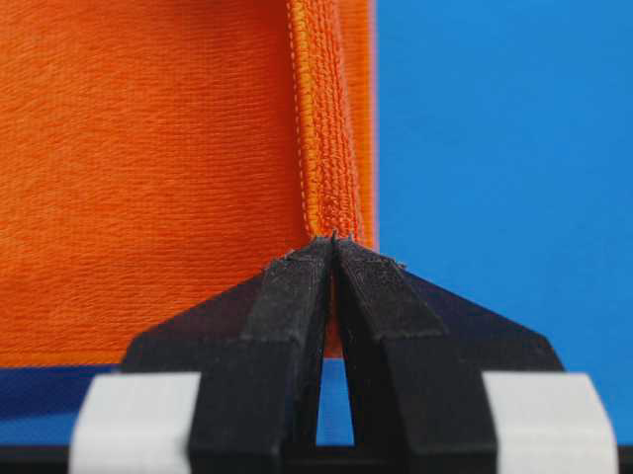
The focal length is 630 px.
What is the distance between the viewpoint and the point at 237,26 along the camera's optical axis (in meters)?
0.217

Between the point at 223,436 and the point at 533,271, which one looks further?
the point at 533,271

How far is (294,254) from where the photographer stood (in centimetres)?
14.2

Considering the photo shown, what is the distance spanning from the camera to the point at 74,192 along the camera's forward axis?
0.666 feet

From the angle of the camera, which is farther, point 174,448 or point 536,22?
point 536,22

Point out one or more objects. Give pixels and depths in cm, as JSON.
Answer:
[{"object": "towel", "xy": [149, 177], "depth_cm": 20.6}]

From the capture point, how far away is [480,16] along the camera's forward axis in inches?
9.86

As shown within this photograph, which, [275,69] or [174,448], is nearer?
[174,448]

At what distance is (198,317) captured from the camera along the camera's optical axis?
100 millimetres

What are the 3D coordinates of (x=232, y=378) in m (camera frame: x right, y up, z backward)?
(-0.009, -0.019, -0.081)

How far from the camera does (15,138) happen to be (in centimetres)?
20.6

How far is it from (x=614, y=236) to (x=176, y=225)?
16.5 cm

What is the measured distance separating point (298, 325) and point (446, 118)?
0.160 meters

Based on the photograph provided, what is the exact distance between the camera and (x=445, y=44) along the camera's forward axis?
244 millimetres

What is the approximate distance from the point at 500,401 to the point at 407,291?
0.043 metres

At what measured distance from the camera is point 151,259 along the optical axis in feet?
0.655

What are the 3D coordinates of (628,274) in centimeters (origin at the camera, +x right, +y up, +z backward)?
(12.3, -1.6, -23.8)

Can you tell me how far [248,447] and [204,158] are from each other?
5.91 inches
